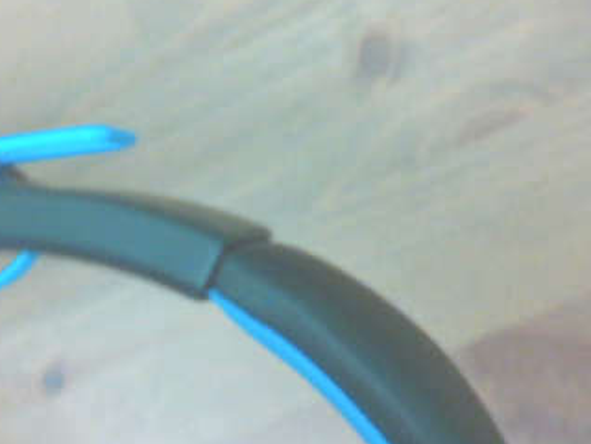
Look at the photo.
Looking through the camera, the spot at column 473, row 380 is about 26.5 cm away.
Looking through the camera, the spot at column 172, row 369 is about 26.8 cm away.
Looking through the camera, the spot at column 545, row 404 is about 26.4 cm away.
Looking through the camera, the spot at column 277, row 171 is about 26.8 cm away.
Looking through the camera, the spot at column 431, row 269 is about 26.5 cm away.
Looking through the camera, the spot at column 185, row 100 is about 27.0 cm away.
